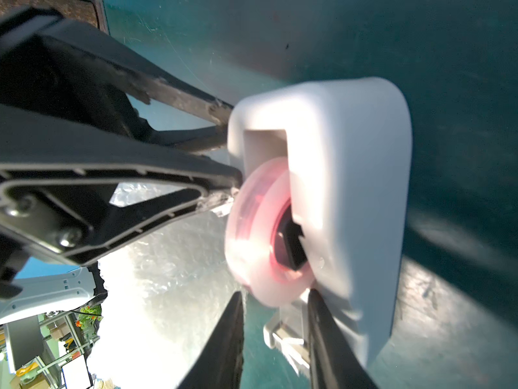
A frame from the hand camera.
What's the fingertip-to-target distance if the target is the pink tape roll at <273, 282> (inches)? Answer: ~1.0 inches
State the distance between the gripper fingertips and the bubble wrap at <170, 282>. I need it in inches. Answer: ~3.0 inches
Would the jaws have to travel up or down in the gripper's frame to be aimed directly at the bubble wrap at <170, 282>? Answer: down
